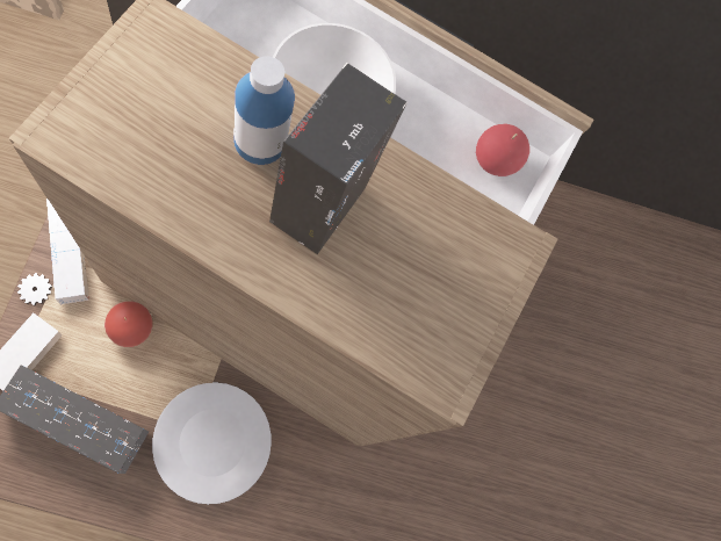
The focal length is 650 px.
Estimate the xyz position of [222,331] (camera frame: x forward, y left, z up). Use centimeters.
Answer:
(87.4, 18.9, -8.3)

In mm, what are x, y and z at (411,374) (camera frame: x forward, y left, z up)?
(640, -49, -102)

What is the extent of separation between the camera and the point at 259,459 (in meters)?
1.041

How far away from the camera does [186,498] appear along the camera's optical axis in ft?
3.270

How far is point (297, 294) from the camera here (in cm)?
64.1

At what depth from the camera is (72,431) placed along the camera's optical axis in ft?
3.116

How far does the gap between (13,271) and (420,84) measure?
1.303m

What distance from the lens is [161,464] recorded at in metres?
1.007

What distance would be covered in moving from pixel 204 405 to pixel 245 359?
0.155 metres

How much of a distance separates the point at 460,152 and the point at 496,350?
0.941ft

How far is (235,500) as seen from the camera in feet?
3.385

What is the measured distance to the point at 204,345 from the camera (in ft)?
3.497

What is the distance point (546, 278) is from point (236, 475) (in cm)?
67.5

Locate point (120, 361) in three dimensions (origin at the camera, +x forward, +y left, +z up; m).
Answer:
(1.058, 0.401, -0.152)

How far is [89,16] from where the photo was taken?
1922 millimetres

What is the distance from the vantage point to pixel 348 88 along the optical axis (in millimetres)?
523

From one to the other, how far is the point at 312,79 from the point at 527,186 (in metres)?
0.305
